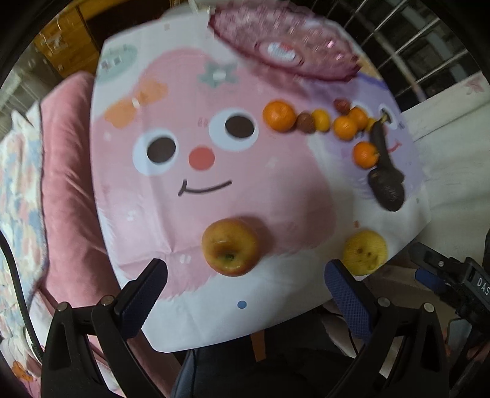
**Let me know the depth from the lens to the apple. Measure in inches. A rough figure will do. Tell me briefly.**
Looks like 8 inches.

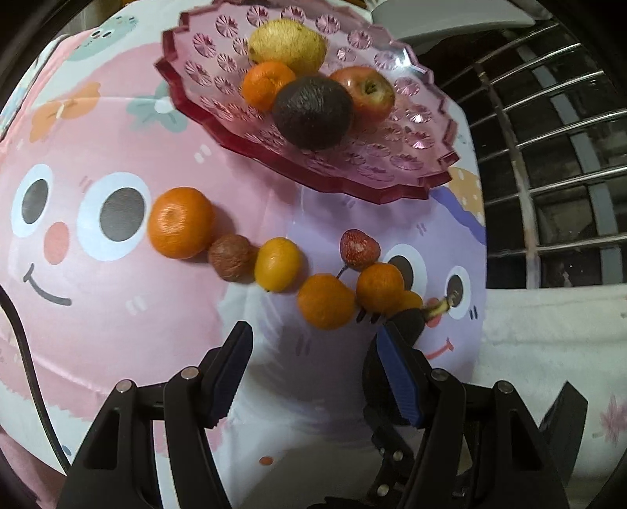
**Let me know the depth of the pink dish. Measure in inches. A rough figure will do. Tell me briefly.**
Looks like 7 inches.

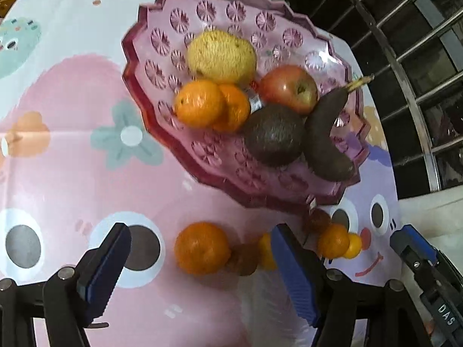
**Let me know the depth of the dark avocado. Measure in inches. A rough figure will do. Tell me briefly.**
Looks like 7 inches.

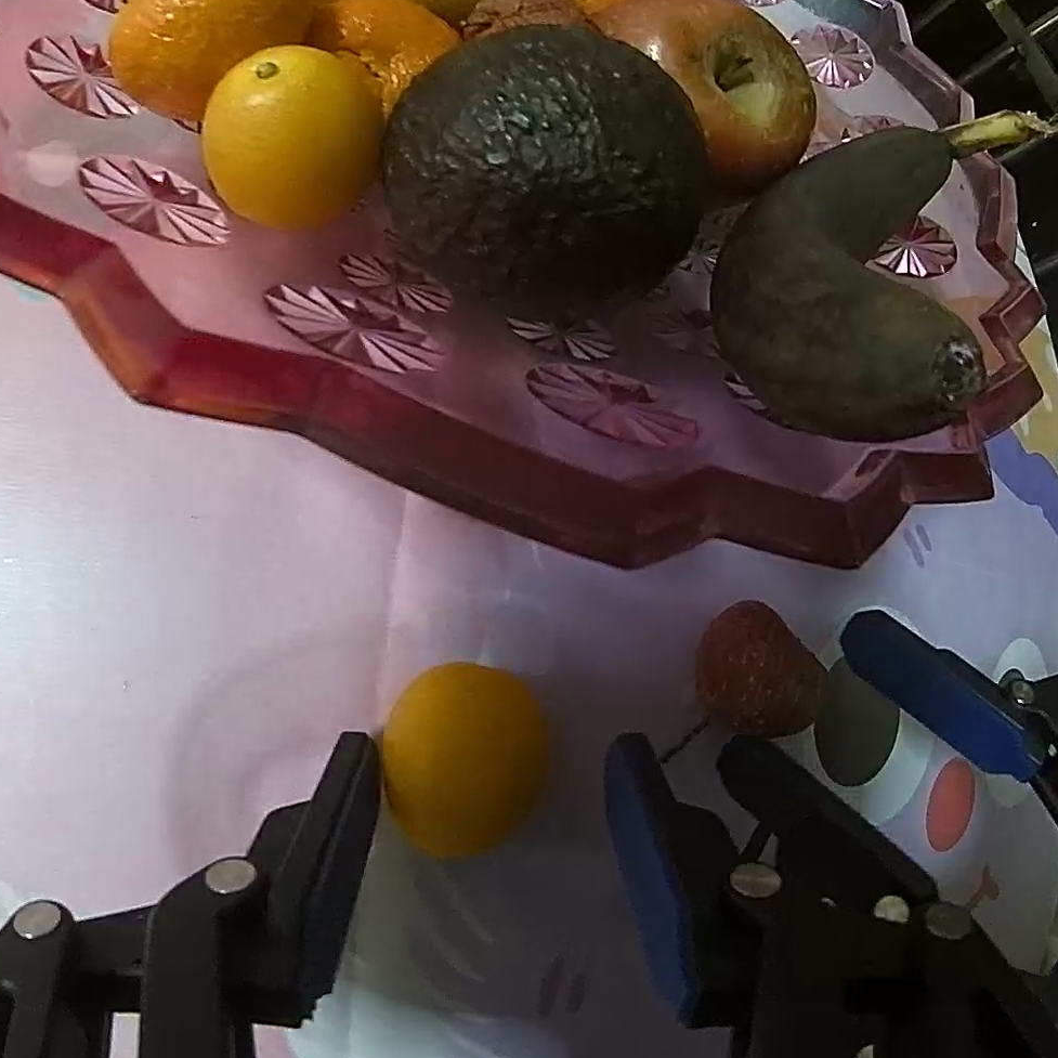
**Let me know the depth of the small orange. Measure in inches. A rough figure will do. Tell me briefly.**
Looks like 4 inches.

